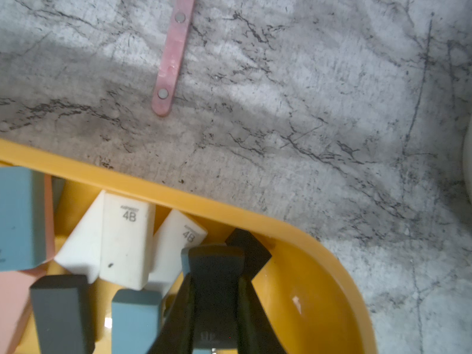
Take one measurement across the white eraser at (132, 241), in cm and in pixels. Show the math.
Physical size ≈ 2.5 cm
Edges: (102, 239), (151, 243)
Apparent size = sqrt((151 - 102)^2 + (243 - 239)^2) = 49 px
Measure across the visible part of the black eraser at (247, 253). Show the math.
Physical size ≈ 2.5 cm
Edges: (229, 235), (261, 267)
Apparent size = sqrt((261 - 229)^2 + (267 - 235)^2) = 45 px
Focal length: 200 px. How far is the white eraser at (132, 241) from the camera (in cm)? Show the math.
Distance = focal length * physical size / apparent size = 200 * 2.5 / 49 = 10.2 cm
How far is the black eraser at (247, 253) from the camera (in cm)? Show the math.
Distance = focal length * physical size / apparent size = 200 * 2.5 / 45 = 11.1 cm
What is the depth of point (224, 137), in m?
0.134
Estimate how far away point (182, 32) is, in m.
0.126
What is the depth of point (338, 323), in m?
0.078
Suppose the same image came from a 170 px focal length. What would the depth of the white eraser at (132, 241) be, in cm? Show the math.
Distance = focal length * physical size / apparent size = 170 * 2.5 / 49 = 8.7 cm
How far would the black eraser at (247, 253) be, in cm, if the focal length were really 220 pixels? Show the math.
Distance = focal length * physical size / apparent size = 220 * 2.5 / 45 = 12.2 cm
